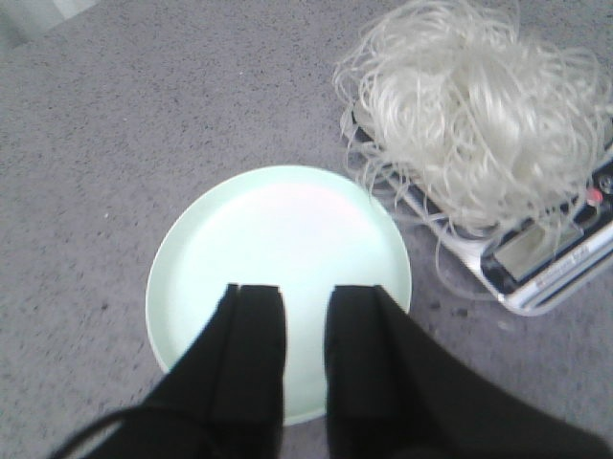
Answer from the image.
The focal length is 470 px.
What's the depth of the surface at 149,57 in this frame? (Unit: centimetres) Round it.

The surface at 149,57 sits about 48 cm away.

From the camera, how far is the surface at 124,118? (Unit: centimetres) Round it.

It's 45 cm away.

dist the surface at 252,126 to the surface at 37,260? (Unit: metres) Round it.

About 0.21 m.

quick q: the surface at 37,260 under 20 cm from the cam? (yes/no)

No.

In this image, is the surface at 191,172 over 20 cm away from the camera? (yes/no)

Yes.

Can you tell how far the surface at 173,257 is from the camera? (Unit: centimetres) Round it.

The surface at 173,257 sits about 35 cm away.

